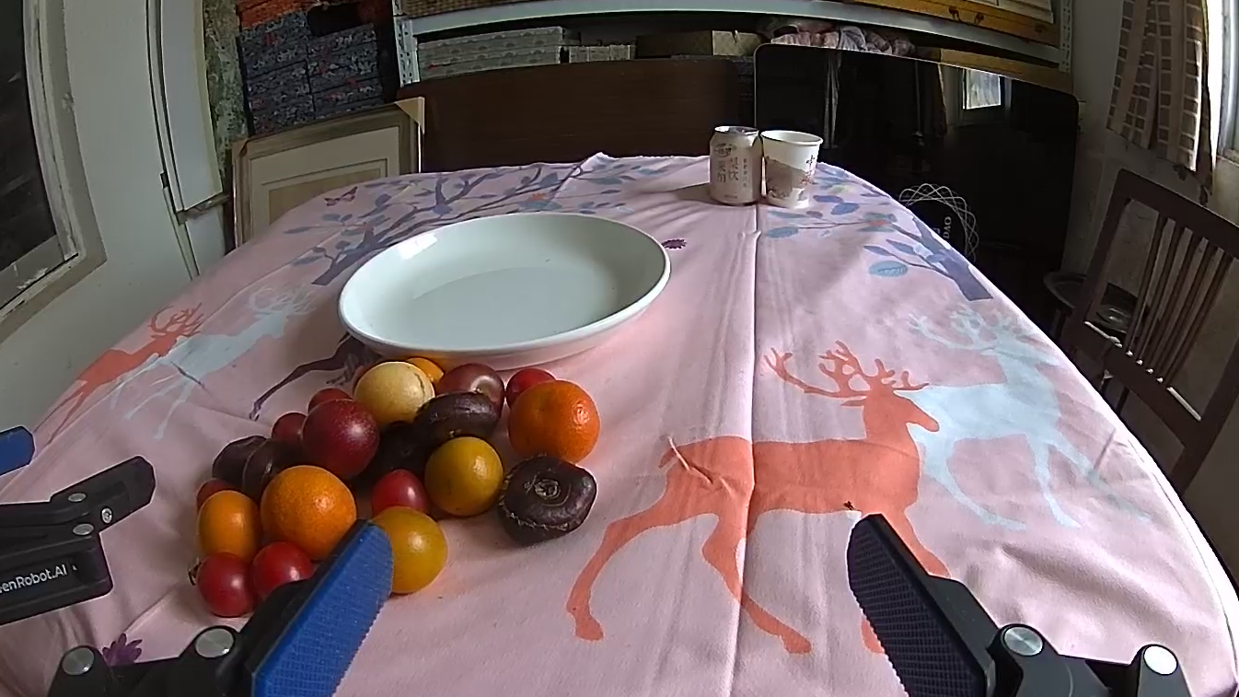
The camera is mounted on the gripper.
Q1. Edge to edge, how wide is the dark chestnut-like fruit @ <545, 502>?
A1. about 4.0 centimeters

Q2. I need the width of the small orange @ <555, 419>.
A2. about 4.4 centimeters

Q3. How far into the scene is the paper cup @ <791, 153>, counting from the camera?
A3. about 60.1 centimeters

